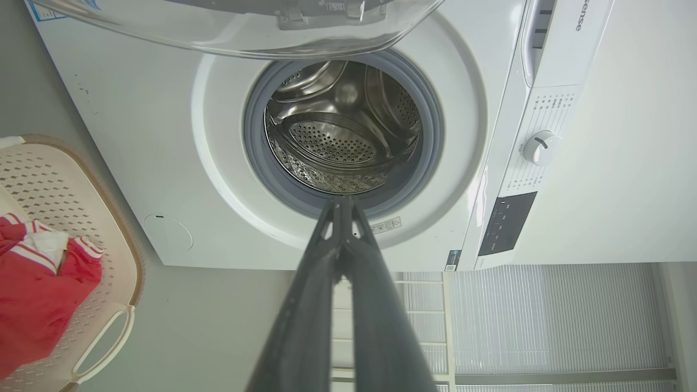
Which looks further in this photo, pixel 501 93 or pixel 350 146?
pixel 350 146

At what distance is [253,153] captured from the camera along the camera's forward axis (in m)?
0.486

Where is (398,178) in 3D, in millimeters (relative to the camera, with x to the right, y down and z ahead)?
(99, -19, 527)

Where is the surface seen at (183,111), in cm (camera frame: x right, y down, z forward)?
(-26.8, -12.5, 43.3)

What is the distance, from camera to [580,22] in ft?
1.144

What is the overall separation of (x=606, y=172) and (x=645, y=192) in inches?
4.94

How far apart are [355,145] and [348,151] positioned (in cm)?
3.2

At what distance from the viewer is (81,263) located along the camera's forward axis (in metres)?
0.397

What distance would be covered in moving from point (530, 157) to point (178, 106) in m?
0.586

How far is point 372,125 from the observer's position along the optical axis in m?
0.857

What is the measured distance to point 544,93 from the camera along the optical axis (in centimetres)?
39.9

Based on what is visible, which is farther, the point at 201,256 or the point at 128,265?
the point at 201,256

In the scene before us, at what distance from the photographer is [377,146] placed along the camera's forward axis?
0.881 meters

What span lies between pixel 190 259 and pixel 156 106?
0.363 m

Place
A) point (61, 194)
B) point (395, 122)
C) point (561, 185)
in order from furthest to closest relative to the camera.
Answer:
point (395, 122) → point (561, 185) → point (61, 194)

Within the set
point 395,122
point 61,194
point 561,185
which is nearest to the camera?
point 61,194

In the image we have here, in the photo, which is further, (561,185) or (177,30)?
(561,185)

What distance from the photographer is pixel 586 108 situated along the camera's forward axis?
431 millimetres

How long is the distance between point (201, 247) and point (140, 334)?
0.262 meters

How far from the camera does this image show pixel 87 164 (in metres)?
0.348

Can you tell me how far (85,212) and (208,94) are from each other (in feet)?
0.845

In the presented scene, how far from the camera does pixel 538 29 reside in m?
0.353

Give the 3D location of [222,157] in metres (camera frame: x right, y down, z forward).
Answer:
(-0.228, -0.056, 0.488)
